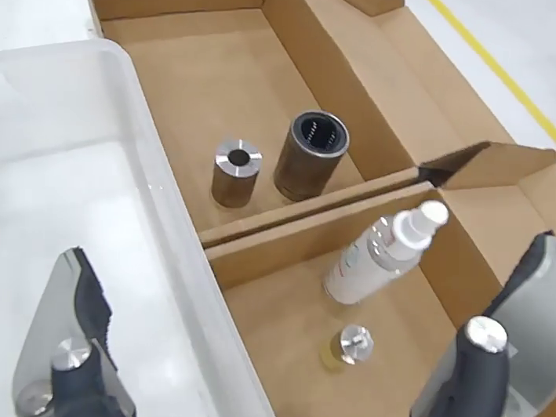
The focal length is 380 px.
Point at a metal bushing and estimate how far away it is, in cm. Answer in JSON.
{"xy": [303, 154], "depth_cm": 30.8}
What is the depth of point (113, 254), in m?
0.302
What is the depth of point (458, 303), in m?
0.336
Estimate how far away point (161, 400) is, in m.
0.266
